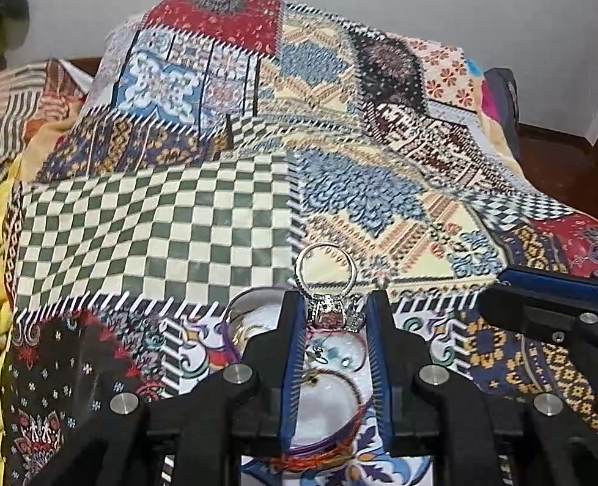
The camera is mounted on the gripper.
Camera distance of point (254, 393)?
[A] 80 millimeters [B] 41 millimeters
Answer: [A] 80 millimeters
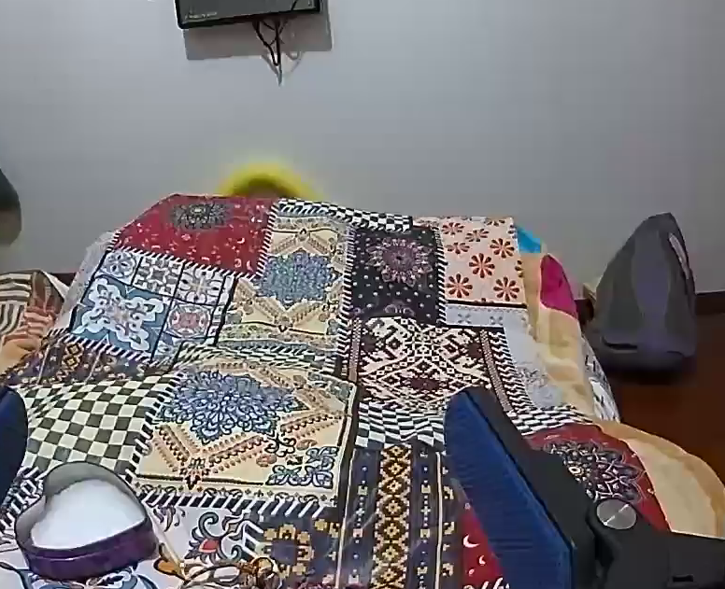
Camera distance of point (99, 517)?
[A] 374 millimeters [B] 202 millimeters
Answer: [A] 374 millimeters
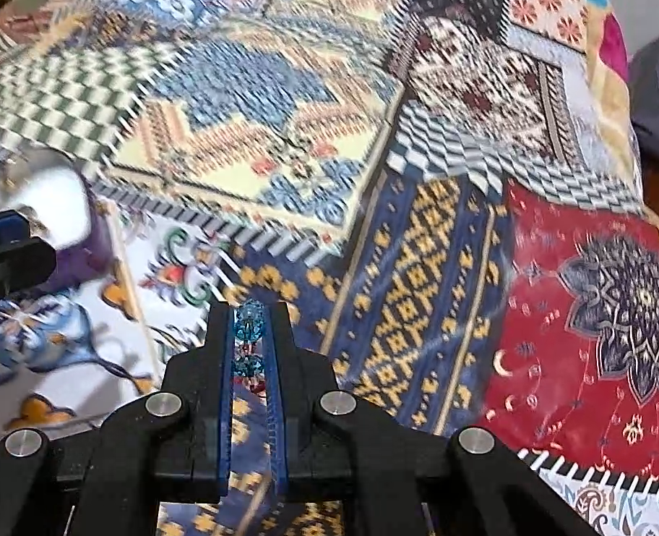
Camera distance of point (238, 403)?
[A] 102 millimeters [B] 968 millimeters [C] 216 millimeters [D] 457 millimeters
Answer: [C] 216 millimeters
